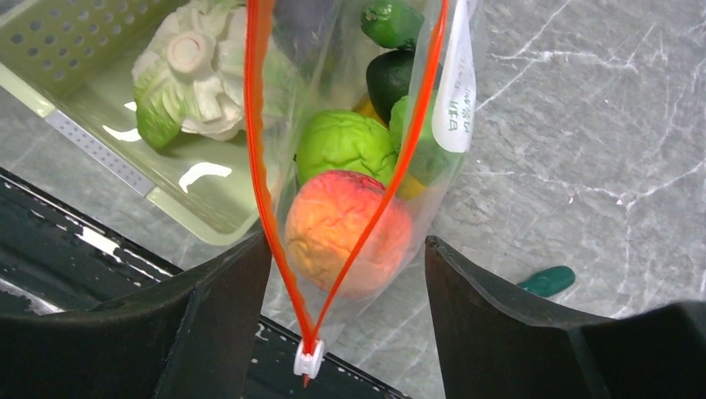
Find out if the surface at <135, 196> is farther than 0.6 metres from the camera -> no
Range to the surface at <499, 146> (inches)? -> 16.3 inches
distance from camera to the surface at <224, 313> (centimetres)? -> 9.9 centimetres
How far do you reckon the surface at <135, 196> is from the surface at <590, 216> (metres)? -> 0.489 metres
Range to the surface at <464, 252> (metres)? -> 0.382 metres
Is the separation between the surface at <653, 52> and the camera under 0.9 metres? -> yes
